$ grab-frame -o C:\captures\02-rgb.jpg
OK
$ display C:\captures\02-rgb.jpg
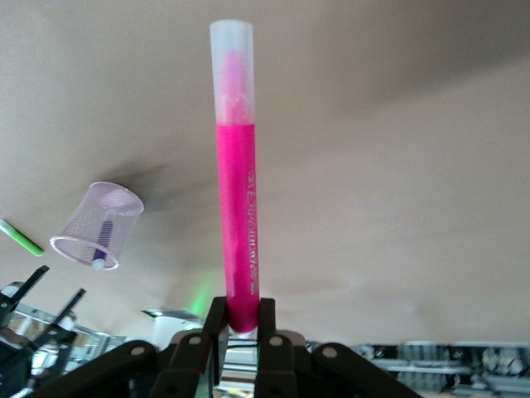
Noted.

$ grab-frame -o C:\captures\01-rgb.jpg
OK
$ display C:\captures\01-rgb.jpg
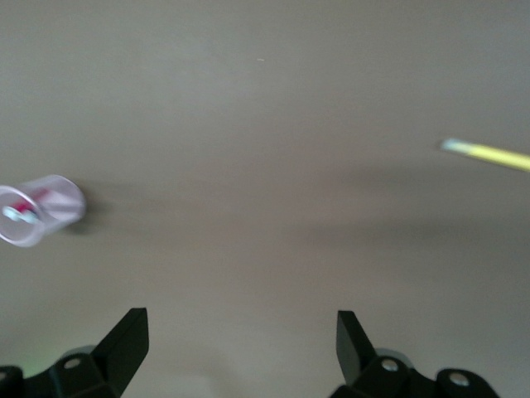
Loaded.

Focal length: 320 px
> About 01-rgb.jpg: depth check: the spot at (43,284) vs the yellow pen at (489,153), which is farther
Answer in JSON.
{"value": "spot at (43,284)"}
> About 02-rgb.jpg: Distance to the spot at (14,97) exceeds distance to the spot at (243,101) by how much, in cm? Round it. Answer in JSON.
{"value_cm": 23}
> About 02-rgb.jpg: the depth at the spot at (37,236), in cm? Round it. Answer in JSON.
{"value_cm": 66}
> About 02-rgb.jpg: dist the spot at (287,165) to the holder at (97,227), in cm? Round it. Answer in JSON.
{"value_cm": 26}
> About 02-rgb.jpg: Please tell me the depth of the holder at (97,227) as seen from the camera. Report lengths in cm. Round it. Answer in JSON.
{"value_cm": 42}
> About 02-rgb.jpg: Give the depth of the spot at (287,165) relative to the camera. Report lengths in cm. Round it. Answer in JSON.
{"value_cm": 36}
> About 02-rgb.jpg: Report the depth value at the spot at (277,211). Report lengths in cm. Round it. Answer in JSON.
{"value_cm": 44}
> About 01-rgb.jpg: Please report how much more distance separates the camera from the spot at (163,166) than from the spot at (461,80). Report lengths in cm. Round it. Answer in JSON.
{"value_cm": 9}
